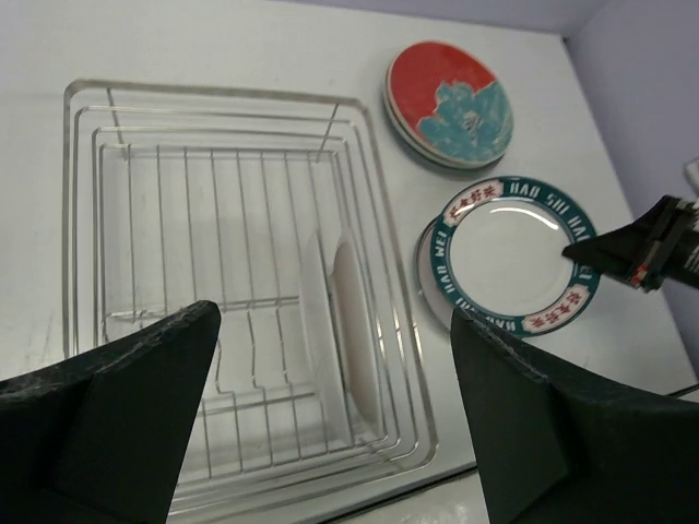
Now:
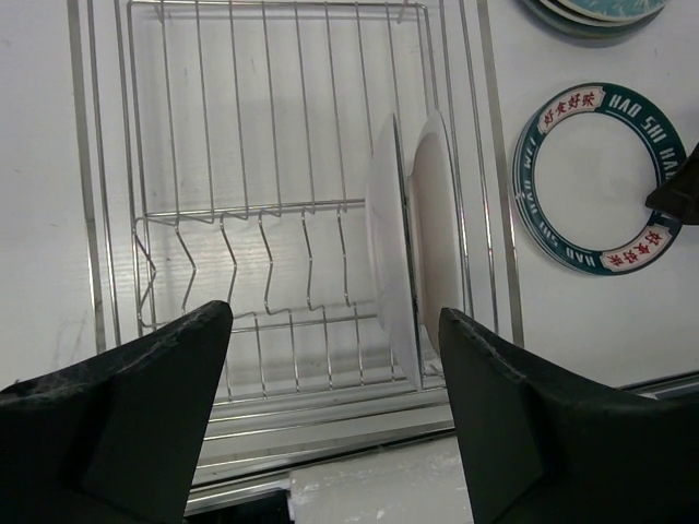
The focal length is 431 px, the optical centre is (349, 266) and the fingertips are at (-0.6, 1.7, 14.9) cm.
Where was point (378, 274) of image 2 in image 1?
[313, 353]
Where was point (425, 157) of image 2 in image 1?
[342, 261]
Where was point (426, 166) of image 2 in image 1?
[343, 267]
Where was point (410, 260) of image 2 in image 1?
[336, 341]
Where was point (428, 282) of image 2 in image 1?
[352, 361]
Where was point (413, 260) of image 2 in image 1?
[339, 342]
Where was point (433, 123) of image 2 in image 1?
[346, 236]
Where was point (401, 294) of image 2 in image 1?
[332, 367]
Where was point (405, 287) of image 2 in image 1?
[335, 363]
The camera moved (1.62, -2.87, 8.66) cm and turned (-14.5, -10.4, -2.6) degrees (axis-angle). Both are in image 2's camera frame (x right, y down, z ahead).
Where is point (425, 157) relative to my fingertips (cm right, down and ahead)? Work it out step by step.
In image 1: (342, 261)
Lens distortion: small, but the point shifts too little to triangulate reliably
Estimated depth ≈ 24.0 cm
Right of the camera = (x − centre x) × depth ÷ focal length = (425 − 349) × 24.0 ÷ 431 = 4.2 cm
Down from the camera = (y − centre y) × depth ÷ focal length = (157 − 266) × 24.0 ÷ 431 = -6.1 cm
Offset = (right, down, depth) − fingertips = (4.2, -6.1, 24.0) − (-0.6, 1.7, 14.9) = (4.8, -7.8, 9.1) cm
Between the fingers? no
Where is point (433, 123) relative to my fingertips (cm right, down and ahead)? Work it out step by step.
In image 1: (346, 236)
Lens distortion: small
Without the rotation = (346, 236) rotated by (14.5, 10.4, 2.6) degrees = (431, 122)
Disparity in x = 431 − 433 = -2 px, too small to triangulate
Estimated depth ≈ 25.5 cm
Right of the camera = (x − centre x) × depth ÷ focal length = (433 − 349) × 25.5 ÷ 431 = 5.0 cm
Down from the camera = (y − centre y) × depth ÷ focal length = (123 − 266) × 25.5 ÷ 431 = -8.5 cm
Offset = (right, down, depth) − fingertips = (5.0, -8.5, 25.5) − (-0.6, 1.7, 14.9) = (5.6, -10.2, 10.6) cm
Between the fingers? no
